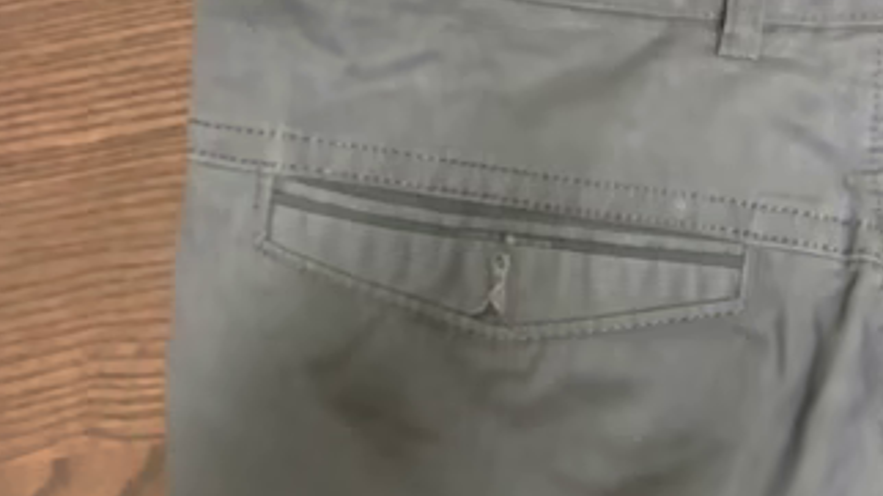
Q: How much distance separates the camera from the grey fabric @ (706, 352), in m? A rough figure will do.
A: Around 0.25 metres.
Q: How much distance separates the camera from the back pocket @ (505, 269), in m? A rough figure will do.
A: Around 0.25 metres.
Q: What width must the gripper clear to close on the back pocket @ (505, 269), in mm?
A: Around 36 millimetres across.
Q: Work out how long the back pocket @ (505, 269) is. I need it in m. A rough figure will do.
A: around 0.14 metres
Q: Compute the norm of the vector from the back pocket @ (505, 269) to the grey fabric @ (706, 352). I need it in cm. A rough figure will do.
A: Around 6 centimetres.
